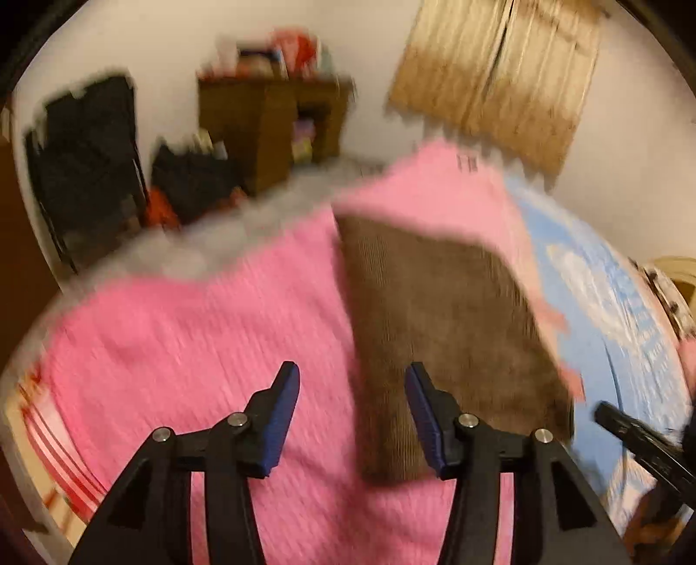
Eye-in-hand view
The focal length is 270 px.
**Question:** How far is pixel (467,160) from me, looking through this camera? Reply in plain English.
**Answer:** From the look of it, pixel (467,160) is 0.916 m from the camera.

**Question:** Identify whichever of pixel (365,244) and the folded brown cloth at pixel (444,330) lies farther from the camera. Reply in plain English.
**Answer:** Measured from the camera, the farther of pixel (365,244) and the folded brown cloth at pixel (444,330) is pixel (365,244).

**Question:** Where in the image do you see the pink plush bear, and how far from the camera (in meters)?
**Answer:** No pink plush bear in view, so I can't say.

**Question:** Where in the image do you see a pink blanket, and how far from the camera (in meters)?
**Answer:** (196,339), 0.163 m

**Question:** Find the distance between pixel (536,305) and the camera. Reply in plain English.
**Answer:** The photo places pixel (536,305) at a depth of 0.304 m.

